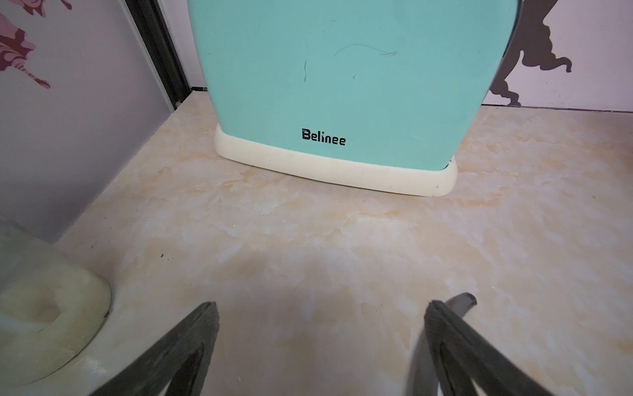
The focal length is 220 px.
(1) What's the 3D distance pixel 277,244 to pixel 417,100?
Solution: 16.2 cm
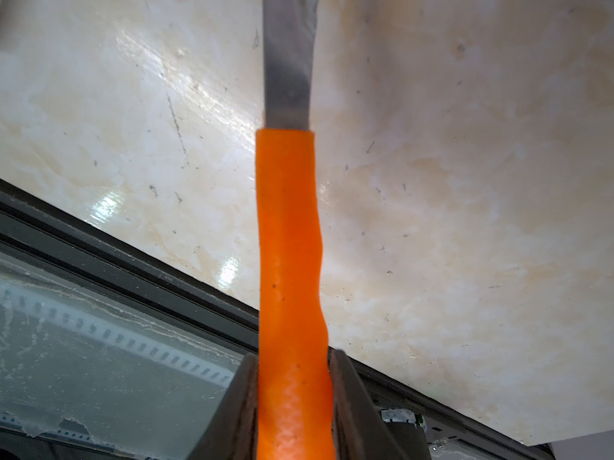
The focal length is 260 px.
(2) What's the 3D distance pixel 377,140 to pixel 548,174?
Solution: 8.8 cm
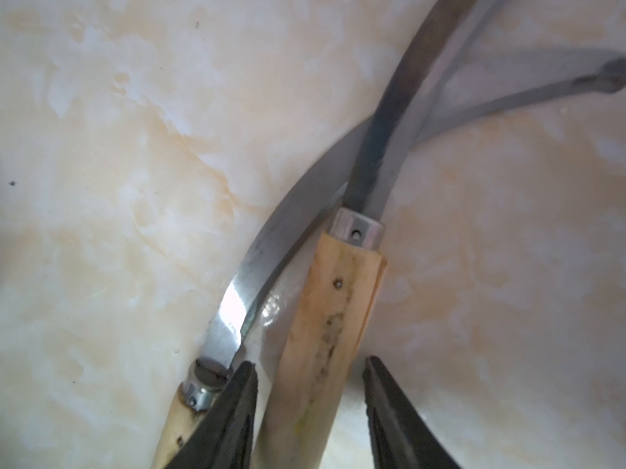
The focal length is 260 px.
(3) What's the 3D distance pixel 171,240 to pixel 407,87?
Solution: 10.0 cm
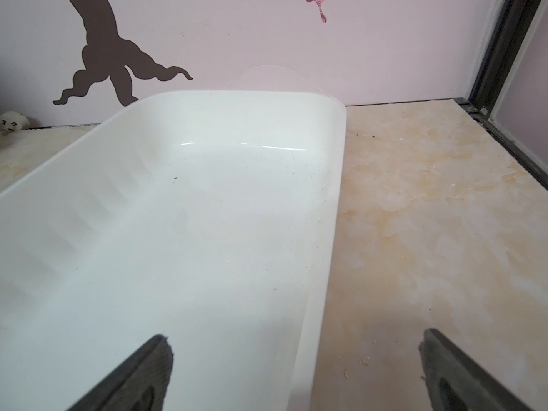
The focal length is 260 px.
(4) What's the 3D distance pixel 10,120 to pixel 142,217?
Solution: 40.3 cm
